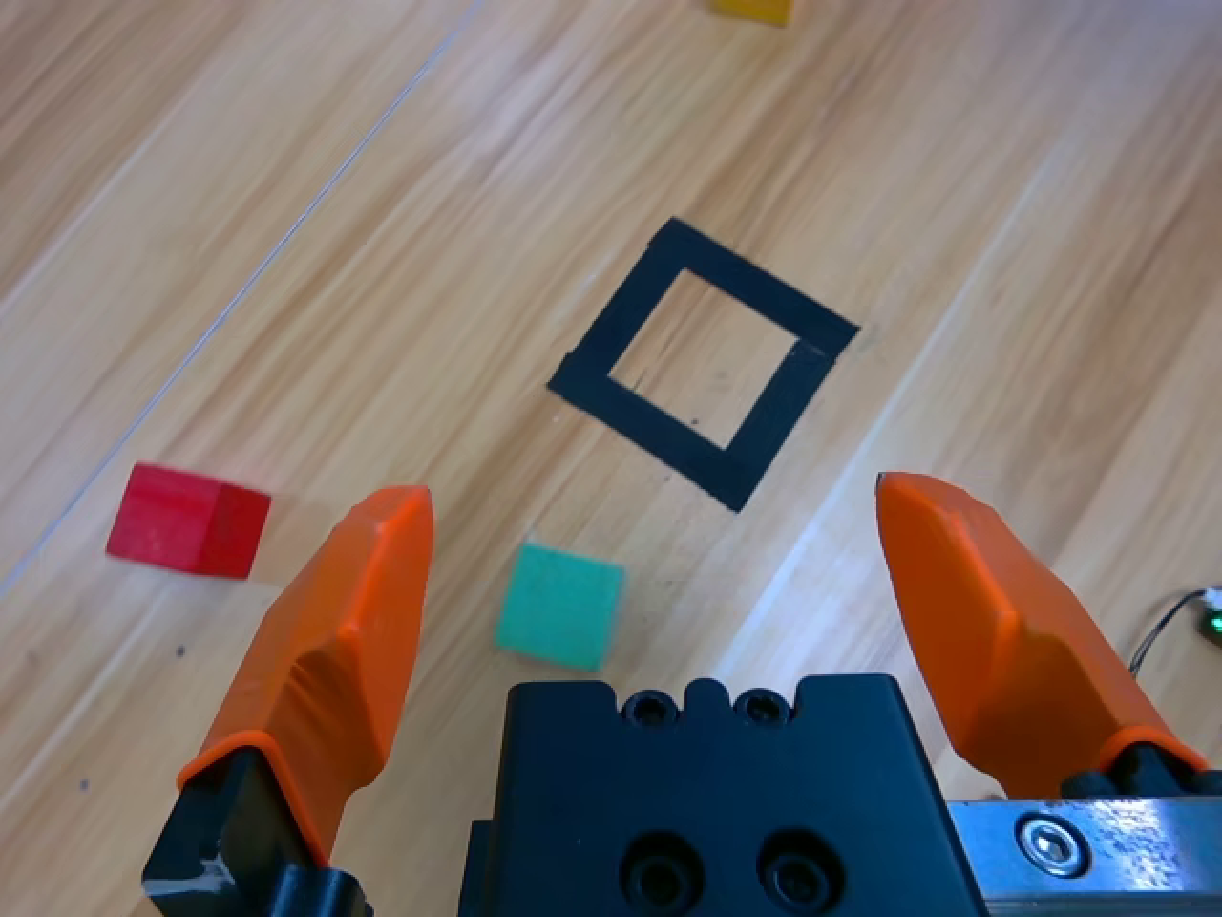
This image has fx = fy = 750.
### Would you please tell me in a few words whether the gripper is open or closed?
It is open

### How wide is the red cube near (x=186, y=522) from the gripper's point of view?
Approx. 0.038 meters

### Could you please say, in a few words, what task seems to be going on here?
Picking and placing coloured blocks

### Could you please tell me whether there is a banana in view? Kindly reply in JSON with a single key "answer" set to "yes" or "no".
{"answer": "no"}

